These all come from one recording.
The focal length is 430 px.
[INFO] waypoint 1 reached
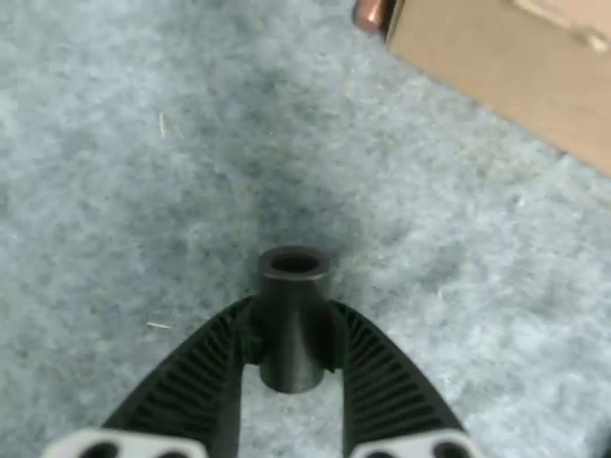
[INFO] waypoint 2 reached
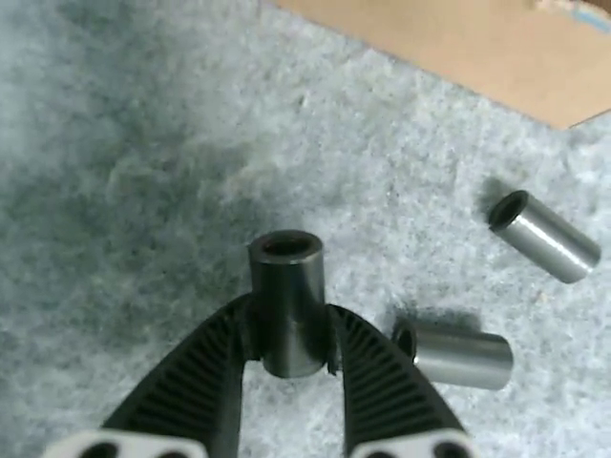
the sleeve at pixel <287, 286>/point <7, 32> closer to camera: sleeve at pixel <287, 286>
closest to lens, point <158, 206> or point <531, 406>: point <158, 206>
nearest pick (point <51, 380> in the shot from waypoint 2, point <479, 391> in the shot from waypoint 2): point <51, 380> in the shot from waypoint 2
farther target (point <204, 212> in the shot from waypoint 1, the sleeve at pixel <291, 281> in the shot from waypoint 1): point <204, 212> in the shot from waypoint 1
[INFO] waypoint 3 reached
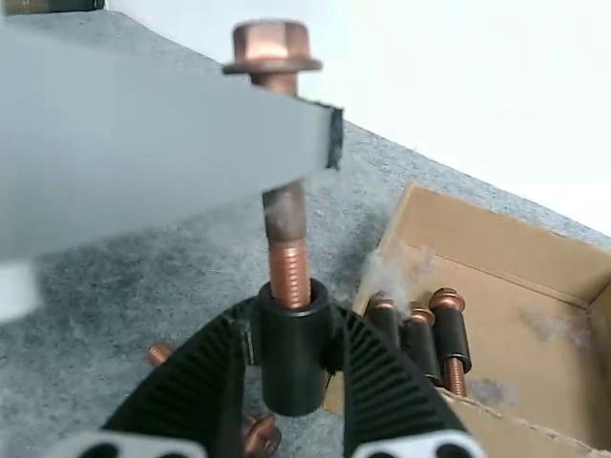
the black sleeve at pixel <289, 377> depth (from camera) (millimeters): 112
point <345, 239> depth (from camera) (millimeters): 320
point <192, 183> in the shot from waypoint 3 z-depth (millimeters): 56
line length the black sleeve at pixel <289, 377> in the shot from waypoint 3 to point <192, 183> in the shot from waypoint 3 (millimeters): 72
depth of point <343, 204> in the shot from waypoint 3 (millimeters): 358
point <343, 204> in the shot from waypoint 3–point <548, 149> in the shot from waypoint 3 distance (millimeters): 205
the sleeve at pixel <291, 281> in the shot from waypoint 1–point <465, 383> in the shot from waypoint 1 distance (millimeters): 70
